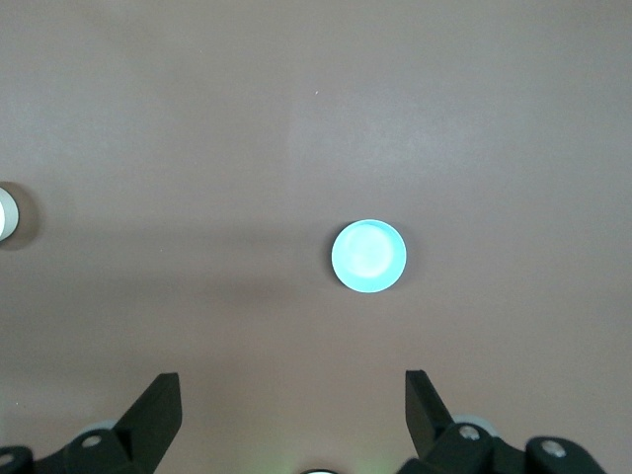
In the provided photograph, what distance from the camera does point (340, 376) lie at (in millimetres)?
694

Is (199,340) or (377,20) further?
(199,340)

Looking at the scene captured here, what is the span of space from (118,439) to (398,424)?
69.1 cm

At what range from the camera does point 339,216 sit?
652 millimetres

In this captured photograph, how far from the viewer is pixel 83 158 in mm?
646

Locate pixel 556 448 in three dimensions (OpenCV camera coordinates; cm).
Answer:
(5.9, 5.2, 9.4)

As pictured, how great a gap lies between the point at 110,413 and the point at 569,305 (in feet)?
2.833

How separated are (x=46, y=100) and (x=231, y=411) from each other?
63.1cm

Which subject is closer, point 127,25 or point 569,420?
point 127,25

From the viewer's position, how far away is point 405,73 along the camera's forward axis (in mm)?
613

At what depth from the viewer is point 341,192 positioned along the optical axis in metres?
0.645

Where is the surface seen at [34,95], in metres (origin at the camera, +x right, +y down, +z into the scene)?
(-0.475, -0.239, 0.632)

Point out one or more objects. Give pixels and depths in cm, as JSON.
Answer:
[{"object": "blue bowl", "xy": [367, 255], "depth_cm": 65.1}, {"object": "white bowl", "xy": [8, 213], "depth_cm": 61.6}]

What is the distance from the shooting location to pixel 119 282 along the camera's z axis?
0.678 m

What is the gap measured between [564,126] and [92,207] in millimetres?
807

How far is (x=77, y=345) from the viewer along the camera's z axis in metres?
0.697

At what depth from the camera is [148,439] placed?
0.122 meters
